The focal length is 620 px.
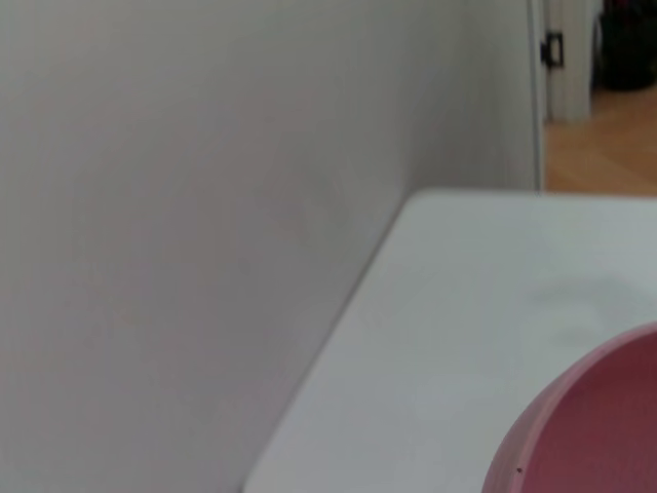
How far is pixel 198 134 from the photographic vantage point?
377mm

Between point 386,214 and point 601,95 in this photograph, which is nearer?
point 386,214

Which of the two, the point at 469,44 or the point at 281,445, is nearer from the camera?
the point at 281,445

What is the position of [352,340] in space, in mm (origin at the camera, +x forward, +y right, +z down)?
(520, 26, 76)

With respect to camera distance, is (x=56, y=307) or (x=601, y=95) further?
(x=601, y=95)

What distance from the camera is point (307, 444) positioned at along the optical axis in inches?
17.75

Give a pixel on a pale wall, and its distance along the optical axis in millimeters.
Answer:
(185, 205), 369 millimeters

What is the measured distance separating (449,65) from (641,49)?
4.593 feet

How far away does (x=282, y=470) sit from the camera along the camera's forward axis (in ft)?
1.44

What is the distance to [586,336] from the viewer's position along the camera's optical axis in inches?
18.38

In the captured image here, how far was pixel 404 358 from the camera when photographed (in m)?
0.49

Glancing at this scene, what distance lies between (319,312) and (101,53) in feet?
0.90

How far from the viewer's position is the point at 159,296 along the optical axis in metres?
0.35

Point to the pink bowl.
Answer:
[591, 430]

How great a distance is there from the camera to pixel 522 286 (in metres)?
0.52

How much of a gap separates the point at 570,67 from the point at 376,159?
142.0 centimetres

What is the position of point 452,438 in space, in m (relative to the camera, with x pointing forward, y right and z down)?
(0.426, 0.088, 0.128)

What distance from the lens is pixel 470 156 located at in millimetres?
839

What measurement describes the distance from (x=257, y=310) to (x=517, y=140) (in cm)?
76.0
